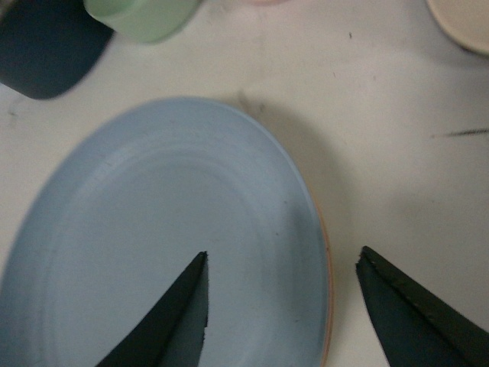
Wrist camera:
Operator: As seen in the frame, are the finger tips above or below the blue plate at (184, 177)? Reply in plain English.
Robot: In the frame, the finger tips are below the blue plate at (184, 177).
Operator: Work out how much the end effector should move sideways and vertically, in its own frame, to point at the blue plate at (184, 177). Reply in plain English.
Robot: Move 5.1 cm left and 3.2 cm down.
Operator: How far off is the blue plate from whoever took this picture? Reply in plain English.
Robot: The camera is 21.4 cm from the blue plate.
